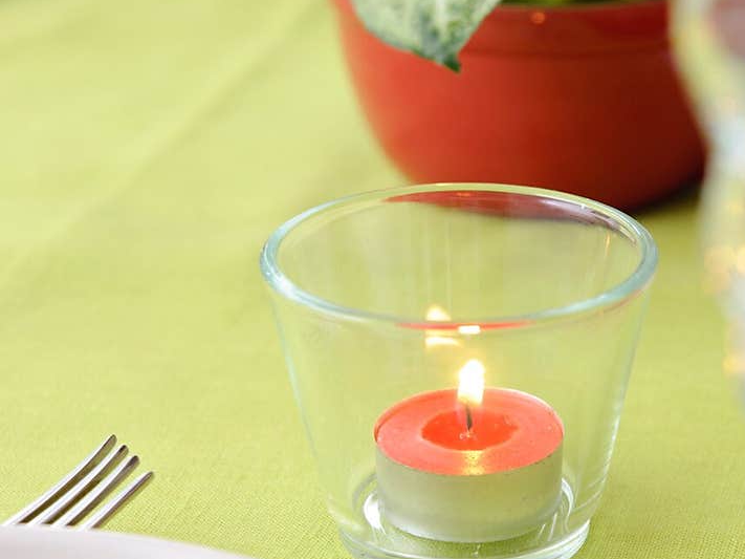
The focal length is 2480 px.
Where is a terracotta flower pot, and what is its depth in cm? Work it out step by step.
Location: (537, 102)
Edge pixels: (355, 87), (692, 116)
Apparent size = sqrt((692 - 355)**2 + (116 - 87)**2) = 338 px
Real size ~ 9.1 cm
Distance = focal length * real size / apparent size = 2480 * 9.1 / 338 = 66.8 cm
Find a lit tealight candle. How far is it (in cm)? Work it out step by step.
Location: (469, 461)
Edge pixels: (377, 466), (562, 457)
Apparent size = sqrt((562 - 377)**2 + (466 - 457)**2) = 185 px
Real size ~ 3.9 cm
Distance = focal length * real size / apparent size = 2480 * 3.9 / 185 = 52.3 cm
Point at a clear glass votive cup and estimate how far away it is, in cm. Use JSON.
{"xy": [459, 369], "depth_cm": 52.3}
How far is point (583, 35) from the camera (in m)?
0.650
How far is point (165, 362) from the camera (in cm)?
60.8
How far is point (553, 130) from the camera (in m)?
0.667
